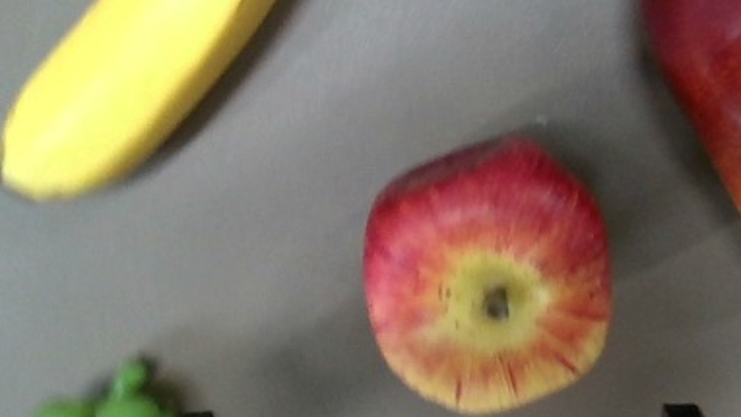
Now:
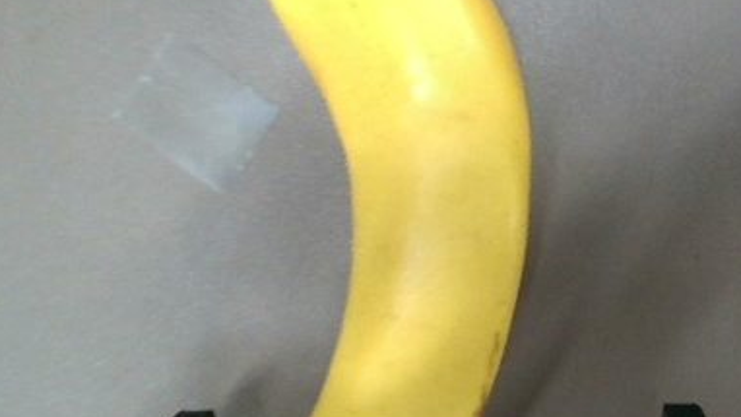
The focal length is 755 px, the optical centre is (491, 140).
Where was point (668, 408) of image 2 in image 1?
on the gripper
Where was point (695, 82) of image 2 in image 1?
out of view
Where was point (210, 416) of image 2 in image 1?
on the gripper
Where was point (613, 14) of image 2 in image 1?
out of view
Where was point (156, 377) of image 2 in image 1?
out of view
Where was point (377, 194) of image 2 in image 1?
out of view
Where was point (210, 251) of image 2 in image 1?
out of view
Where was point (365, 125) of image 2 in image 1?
out of view
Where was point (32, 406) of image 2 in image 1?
out of view
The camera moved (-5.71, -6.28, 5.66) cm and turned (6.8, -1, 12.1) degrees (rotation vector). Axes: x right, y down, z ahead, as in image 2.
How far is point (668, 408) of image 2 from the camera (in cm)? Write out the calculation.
Same point in image 1: it moves with the camera, so can't triangulate
Estimated depth ≈ 14.5 cm
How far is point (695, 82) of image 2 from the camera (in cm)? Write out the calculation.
Same point in image 1: out of view, so can't triangulate
Estimated depth ≈ 16.7 cm
